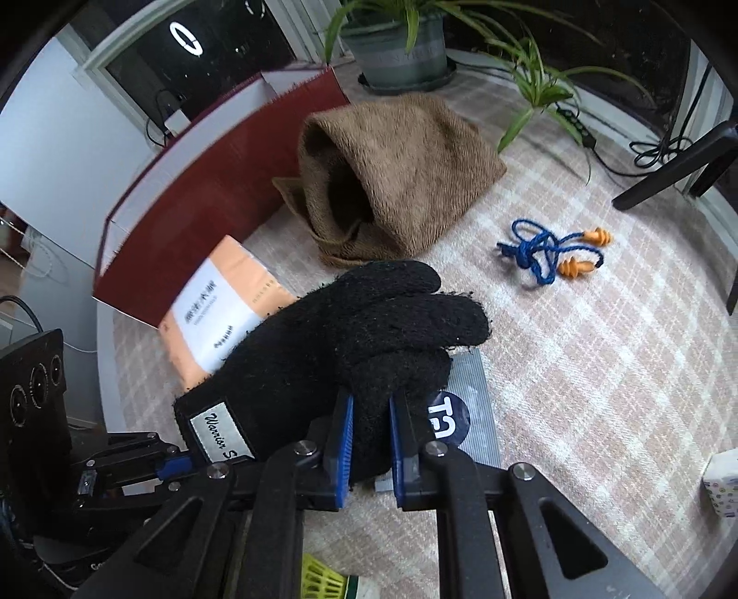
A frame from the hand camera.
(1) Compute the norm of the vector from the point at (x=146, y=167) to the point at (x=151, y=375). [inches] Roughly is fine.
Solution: Around 11 in.
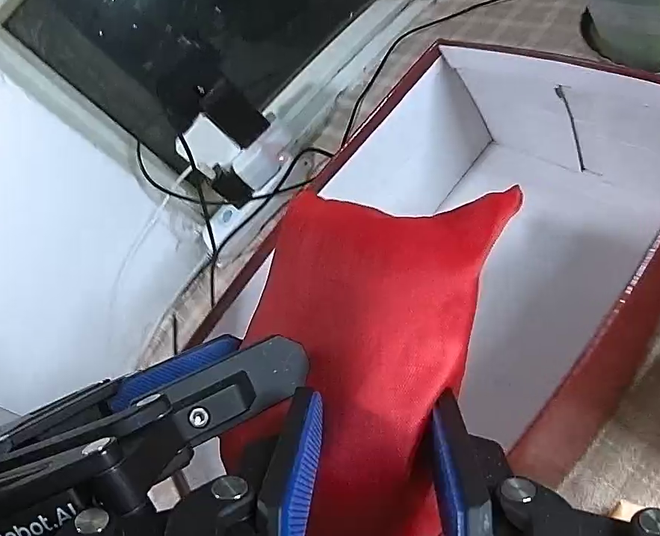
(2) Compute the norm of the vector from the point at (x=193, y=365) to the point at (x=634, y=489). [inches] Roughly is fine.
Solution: Around 8 in.
